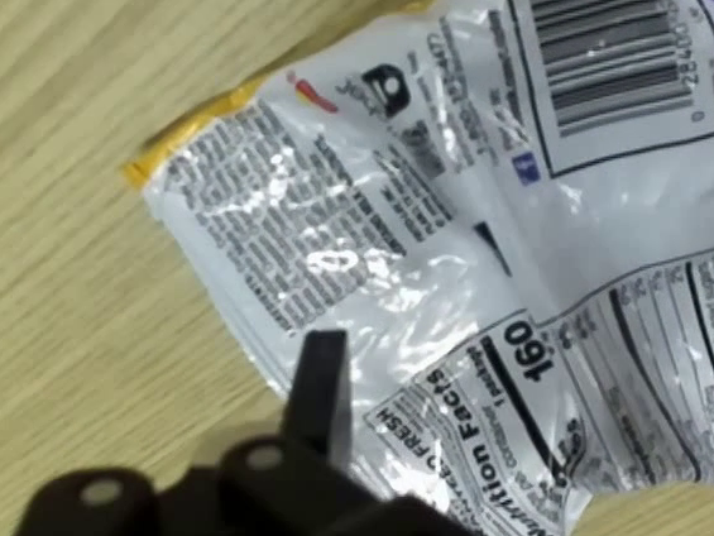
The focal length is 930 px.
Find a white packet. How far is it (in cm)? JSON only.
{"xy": [493, 218], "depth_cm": 18.8}
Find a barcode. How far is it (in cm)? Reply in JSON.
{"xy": [607, 33], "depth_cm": 17.4}
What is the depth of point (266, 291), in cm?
19.9
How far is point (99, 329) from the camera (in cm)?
21.7
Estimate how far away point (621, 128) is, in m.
0.181
